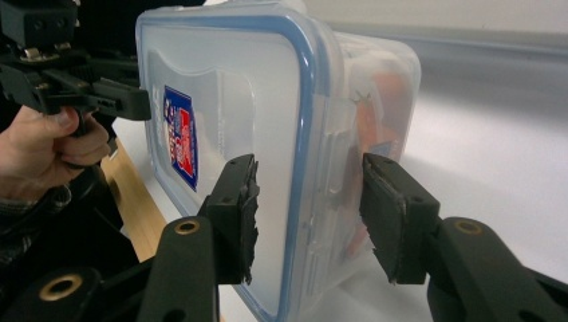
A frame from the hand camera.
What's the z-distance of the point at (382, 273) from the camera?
The image puts the point at (382, 273) at a depth of 15.8 cm.

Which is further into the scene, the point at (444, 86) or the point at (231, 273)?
Depth comparison of the point at (444, 86) and the point at (231, 273): the farther is the point at (444, 86).

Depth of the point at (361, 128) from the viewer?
Looking through the camera, the point at (361, 128) is about 9.6 cm away.

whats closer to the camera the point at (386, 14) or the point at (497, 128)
Of the point at (386, 14) and the point at (497, 128), the one in front from the camera's view is the point at (497, 128).

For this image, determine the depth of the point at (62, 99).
The estimated depth of the point at (62, 99) from the camera is 20.3 cm.

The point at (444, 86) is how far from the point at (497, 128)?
As the crow flies, the point at (497, 128) to the point at (444, 86) is 4.3 cm.

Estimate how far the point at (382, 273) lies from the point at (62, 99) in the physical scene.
The real-world distance between the point at (62, 99) and the point at (382, 273) is approximately 23.8 cm.

